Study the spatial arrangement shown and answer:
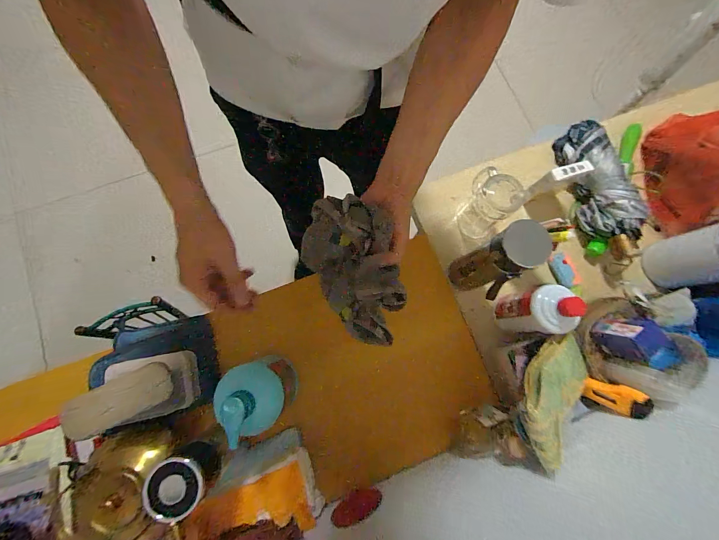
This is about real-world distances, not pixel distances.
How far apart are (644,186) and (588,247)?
0.700ft

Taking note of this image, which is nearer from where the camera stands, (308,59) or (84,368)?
(308,59)

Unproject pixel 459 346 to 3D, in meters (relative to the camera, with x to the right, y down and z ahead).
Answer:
(0.197, 0.149, 0.612)

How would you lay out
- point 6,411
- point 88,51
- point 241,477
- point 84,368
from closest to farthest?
point 88,51
point 241,477
point 6,411
point 84,368

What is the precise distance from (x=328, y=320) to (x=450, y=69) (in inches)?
20.19

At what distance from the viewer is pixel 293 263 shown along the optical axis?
132.4 cm

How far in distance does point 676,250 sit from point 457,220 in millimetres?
457

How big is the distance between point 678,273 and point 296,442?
82.5cm

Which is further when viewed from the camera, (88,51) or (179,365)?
(179,365)

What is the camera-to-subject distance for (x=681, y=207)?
0.668m

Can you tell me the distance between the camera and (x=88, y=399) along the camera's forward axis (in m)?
0.472

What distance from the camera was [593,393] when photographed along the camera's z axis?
0.508 meters

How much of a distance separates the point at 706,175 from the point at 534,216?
323mm

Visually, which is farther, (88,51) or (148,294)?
(148,294)

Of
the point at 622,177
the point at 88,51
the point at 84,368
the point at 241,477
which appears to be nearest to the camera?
the point at 88,51

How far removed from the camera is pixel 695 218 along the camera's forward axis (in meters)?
0.648

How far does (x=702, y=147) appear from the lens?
64.6 cm

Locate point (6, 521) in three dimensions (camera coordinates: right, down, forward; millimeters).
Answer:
(-547, 390, 485)

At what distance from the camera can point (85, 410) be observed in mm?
458

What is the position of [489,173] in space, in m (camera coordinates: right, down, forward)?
(0.240, -0.178, 0.575)

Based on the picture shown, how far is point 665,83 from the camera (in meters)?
1.033

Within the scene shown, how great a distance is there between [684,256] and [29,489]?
125.7 cm

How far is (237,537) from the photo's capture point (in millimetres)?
458
